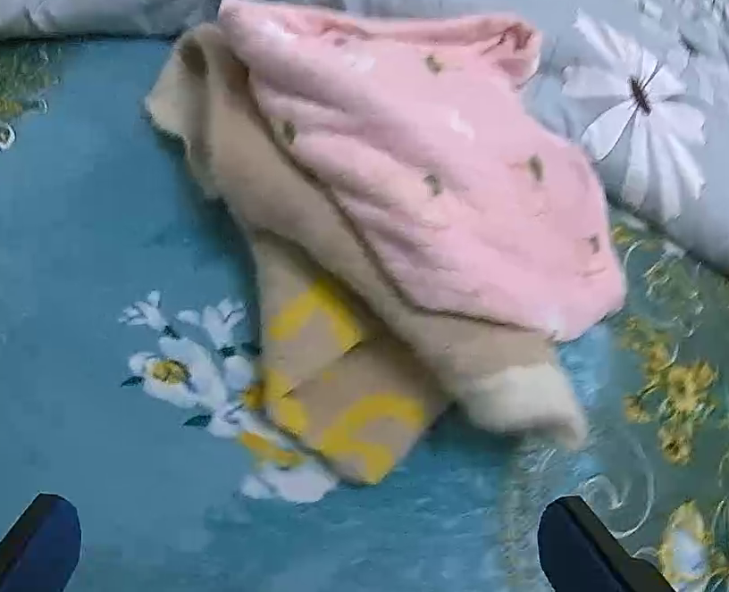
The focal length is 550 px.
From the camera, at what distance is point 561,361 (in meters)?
0.43

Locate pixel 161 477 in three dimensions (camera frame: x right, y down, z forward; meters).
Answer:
(-0.125, 0.112, 0.310)

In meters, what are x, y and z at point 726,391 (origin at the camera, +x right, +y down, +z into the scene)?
(0.380, 0.088, 0.474)

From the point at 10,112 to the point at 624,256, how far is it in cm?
56.7

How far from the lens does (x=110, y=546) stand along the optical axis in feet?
0.93

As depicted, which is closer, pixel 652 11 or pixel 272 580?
pixel 272 580

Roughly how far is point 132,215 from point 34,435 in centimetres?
16.9

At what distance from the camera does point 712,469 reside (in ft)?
1.43

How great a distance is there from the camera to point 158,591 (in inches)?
11.12

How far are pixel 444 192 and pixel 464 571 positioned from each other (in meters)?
0.25

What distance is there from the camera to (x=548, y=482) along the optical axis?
1.261 ft

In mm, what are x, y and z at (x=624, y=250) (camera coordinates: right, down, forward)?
(256, -48, 496)

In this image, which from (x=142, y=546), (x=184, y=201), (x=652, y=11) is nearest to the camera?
(x=142, y=546)

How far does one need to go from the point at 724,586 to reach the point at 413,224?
1.505 feet

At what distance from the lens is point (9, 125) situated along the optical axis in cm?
36.3

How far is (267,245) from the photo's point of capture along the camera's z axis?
353mm

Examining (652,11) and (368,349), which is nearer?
(368,349)

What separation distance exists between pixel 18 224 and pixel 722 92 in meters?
0.77

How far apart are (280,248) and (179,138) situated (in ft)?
0.45

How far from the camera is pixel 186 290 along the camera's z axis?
358mm

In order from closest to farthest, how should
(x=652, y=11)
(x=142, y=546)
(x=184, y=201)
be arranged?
(x=142, y=546) → (x=184, y=201) → (x=652, y=11)

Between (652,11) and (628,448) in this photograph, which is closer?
(628,448)

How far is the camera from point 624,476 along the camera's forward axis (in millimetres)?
405
